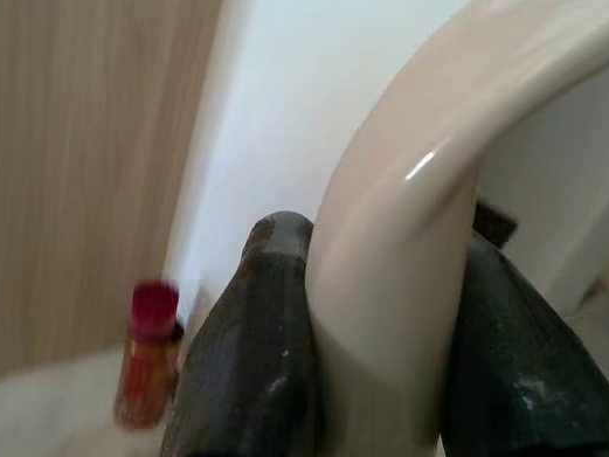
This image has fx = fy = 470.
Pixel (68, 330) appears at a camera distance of 94.3 cm.
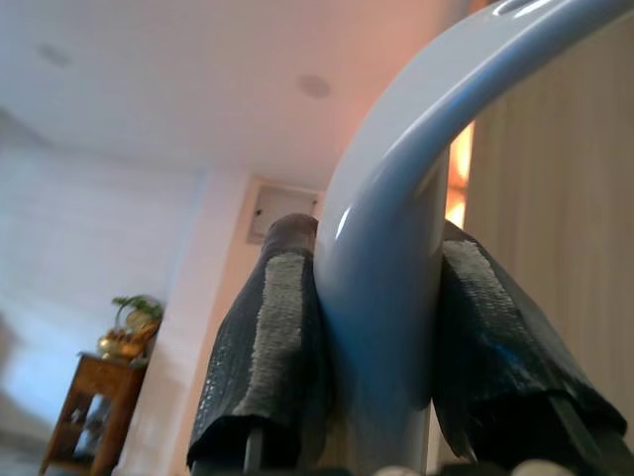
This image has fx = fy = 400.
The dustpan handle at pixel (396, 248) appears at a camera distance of 5.8 cm.
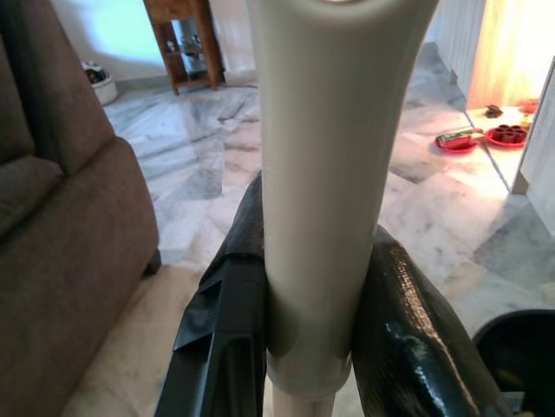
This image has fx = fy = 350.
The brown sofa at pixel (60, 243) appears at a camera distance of 80.2 cm.
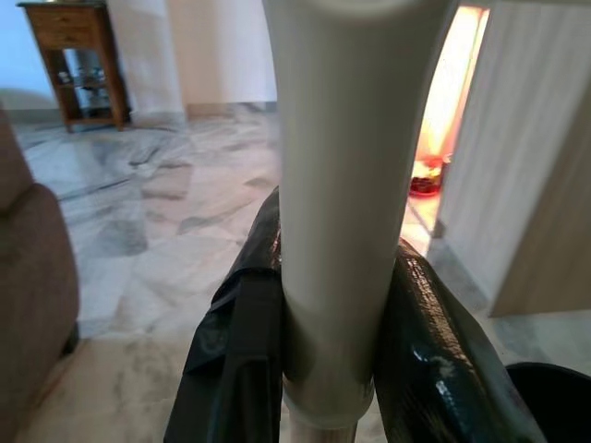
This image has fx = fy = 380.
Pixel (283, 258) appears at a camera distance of 6.7 cm.
